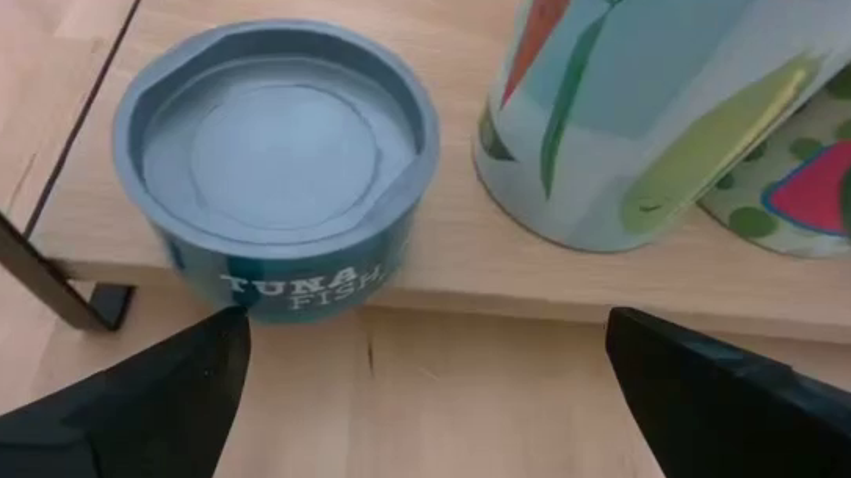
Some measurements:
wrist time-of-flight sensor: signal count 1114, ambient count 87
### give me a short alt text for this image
gripper fingers in front of a wooden shelf with a few decorated cans on it.

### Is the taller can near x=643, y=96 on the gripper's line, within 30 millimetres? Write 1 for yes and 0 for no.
0

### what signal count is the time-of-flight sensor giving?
the signal count is 1114.

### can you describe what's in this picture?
a dark two-fingered gripper reaches toward a light wooden shelf holding a blue-green tuna can and two other cans with colorful printed designs.

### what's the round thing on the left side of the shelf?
a tuna fish can

